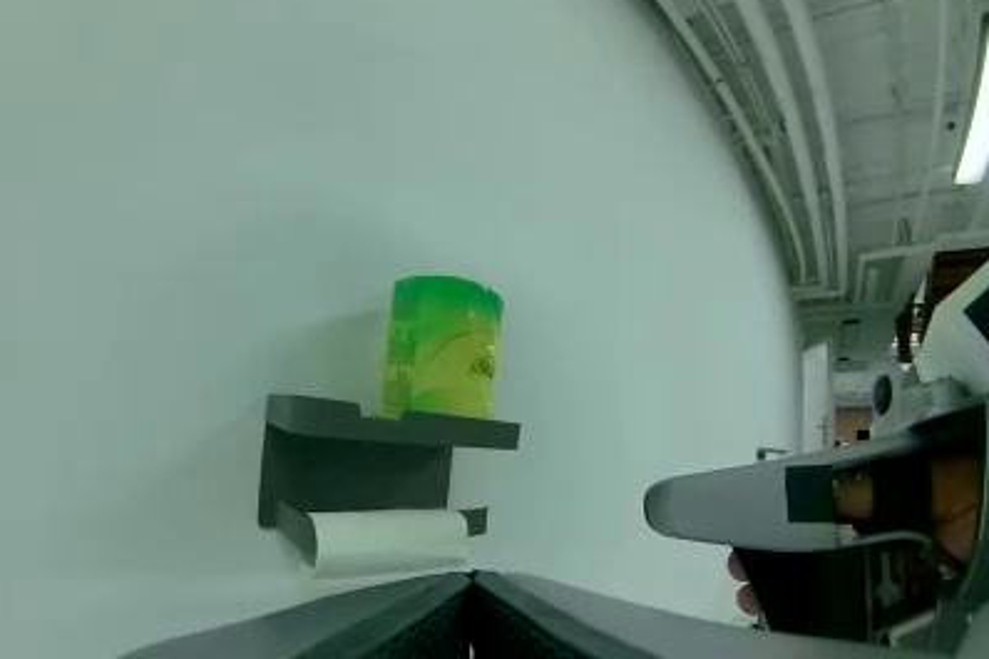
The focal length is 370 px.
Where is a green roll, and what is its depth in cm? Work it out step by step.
Position in the image: (443, 334)
Opposite edges: (438, 412), (447, 278)
Size in pixels = sqrt((447 - 438)**2 + (412 - 278)**2) = 134 px
Physical size ~ 9.3 cm
Distance = focal length * physical size / size in pixels = 370 * 9.3 / 134 = 25.7 cm
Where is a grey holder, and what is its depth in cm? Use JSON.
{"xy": [334, 458], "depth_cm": 28.2}
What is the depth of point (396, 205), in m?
0.321
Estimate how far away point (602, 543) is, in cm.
52.4
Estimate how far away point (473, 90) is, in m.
0.381
